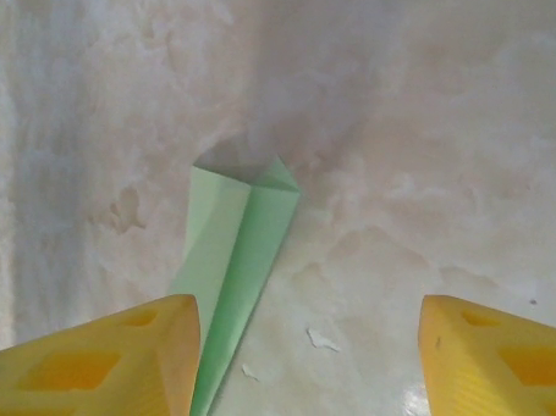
Q1. Looking at this frame, how far are the fingertips from the paper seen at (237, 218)? Give it in mm. No need to be exact.
A1. ~134 mm

